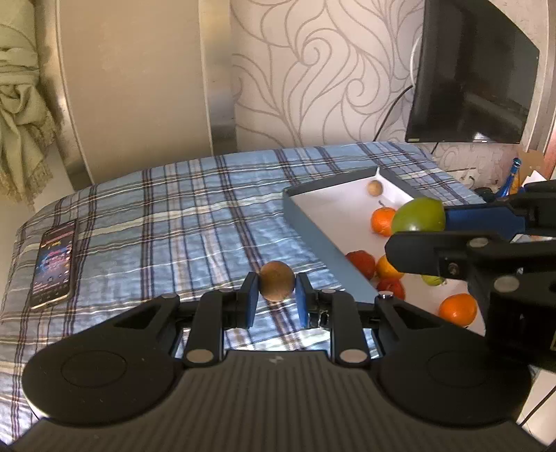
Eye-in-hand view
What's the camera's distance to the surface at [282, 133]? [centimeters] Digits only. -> 59.9
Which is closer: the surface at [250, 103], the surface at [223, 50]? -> surface at [223, 50]
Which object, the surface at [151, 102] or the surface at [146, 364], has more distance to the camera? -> surface at [151, 102]
